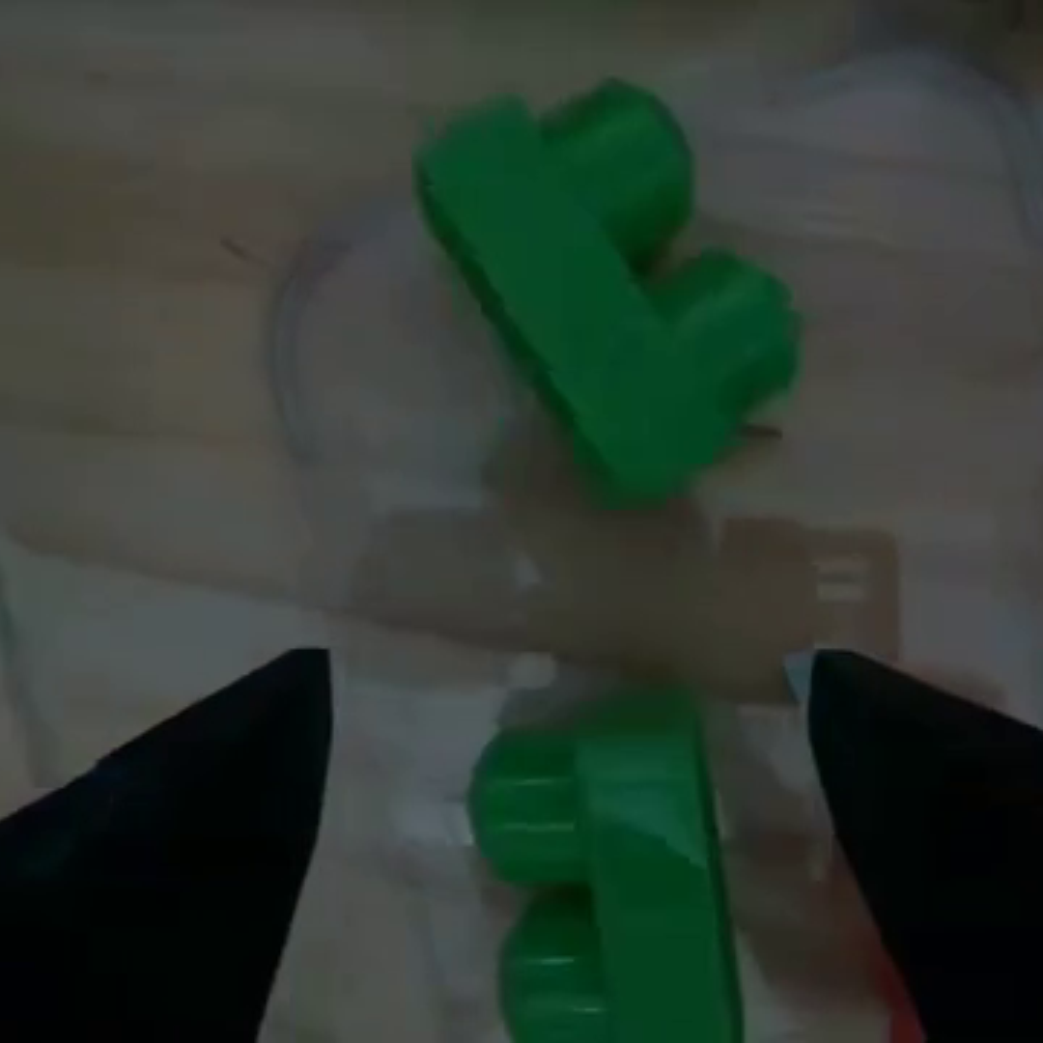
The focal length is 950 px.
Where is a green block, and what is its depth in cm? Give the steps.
Pixel: (554, 198)
Edge pixels: (501, 99), (728, 446)
Span in the image = sqrt((728 - 501)^2 + (446 - 99)^2) = 415 px
Actual span: about 6.5 cm
Depth = focal length * actual span / span in the image = 950 * 6.5 / 415 = 14.9 cm
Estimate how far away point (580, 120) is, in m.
0.152
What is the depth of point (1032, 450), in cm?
17.3
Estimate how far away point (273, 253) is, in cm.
18.7
